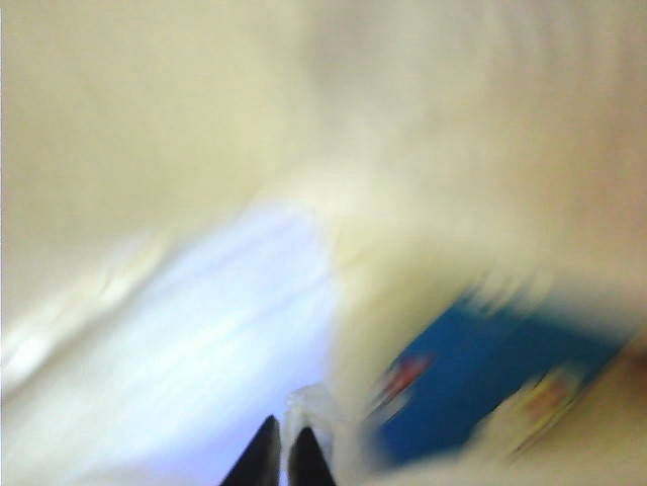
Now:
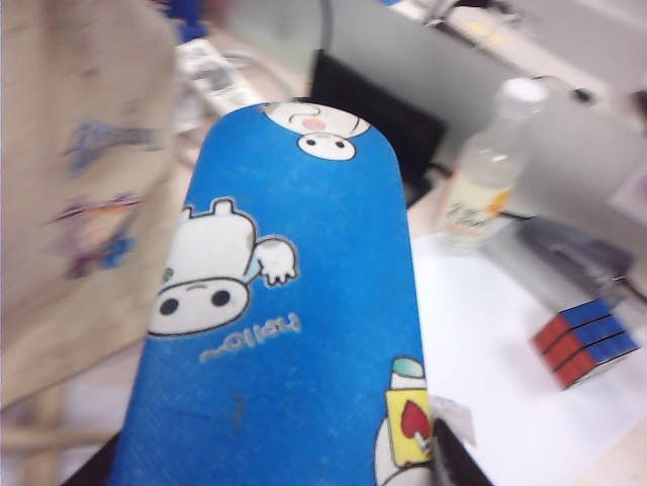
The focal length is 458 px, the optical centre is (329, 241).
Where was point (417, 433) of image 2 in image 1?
moved
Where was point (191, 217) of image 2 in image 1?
moved
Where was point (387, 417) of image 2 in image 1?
moved
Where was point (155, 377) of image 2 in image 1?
moved
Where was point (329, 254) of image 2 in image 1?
moved
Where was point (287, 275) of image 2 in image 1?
moved
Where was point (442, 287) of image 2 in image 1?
out of view
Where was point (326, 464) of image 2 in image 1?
moved
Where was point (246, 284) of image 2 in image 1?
moved
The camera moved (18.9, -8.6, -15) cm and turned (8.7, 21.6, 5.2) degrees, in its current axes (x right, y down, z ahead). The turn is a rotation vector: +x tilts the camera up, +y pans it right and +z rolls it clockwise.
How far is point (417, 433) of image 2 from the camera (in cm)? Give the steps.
Match in image 1: it moved, so can't triangulate
Depth by eye: about 7.8 cm
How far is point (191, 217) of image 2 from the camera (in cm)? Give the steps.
Match in image 1: it moved, so can't triangulate
Depth by eye: about 9.4 cm
